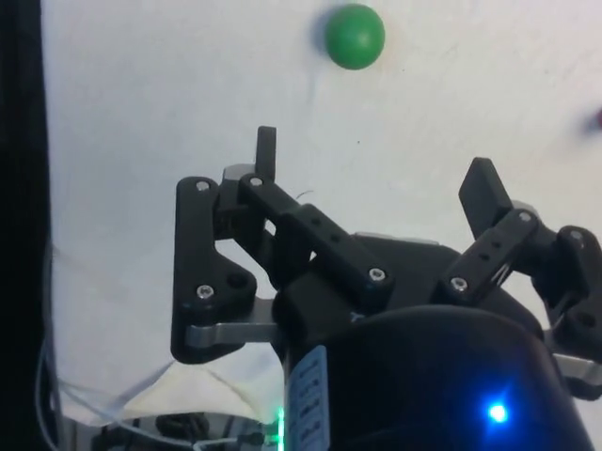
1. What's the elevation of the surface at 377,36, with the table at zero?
around 1.4 inches
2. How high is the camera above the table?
around 17.2 inches
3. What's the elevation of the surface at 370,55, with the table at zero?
around 1.6 inches
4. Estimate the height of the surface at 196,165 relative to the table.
around 0.0 inches
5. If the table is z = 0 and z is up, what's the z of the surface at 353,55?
around 1.7 inches
